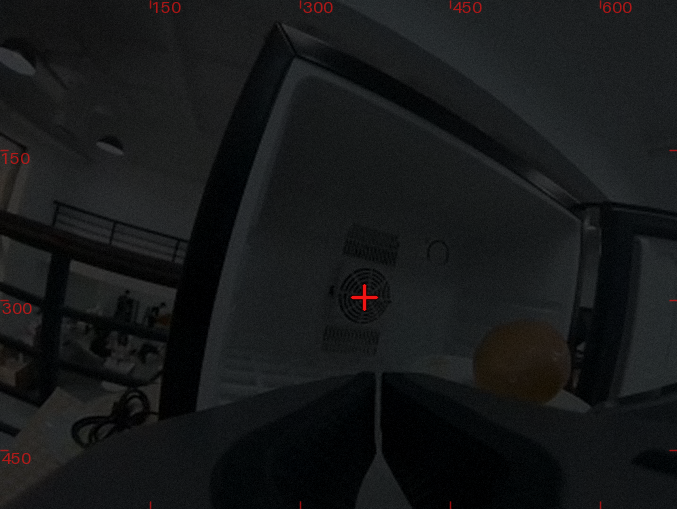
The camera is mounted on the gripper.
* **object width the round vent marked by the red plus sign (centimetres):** 8.0
